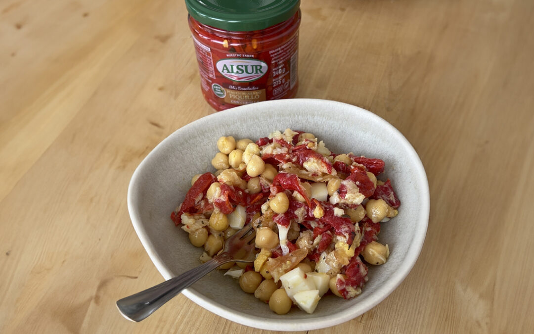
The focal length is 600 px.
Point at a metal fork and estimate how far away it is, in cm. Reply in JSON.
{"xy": [187, 278], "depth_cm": 34.5}
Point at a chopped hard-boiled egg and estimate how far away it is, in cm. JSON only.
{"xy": [295, 282], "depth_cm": 36.5}
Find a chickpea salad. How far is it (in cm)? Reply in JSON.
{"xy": [292, 217], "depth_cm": 40.0}
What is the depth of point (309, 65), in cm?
55.3
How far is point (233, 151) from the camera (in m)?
0.431
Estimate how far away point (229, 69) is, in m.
0.446
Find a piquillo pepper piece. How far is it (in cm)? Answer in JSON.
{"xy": [194, 195], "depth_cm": 41.6}
